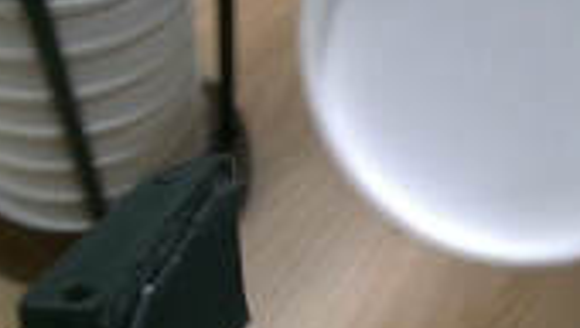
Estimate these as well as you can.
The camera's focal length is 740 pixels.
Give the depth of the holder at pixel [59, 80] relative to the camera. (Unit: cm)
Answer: Approximately 19.8 centimetres
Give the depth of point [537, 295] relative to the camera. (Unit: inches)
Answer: Approximately 10.2 inches
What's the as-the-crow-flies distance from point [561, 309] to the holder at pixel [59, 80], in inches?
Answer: Approximately 7.1 inches
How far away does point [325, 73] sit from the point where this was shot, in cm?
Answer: Approximately 16.1 centimetres
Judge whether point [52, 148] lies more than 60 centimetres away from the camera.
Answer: Nope
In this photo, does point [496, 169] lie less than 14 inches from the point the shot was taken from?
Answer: Yep
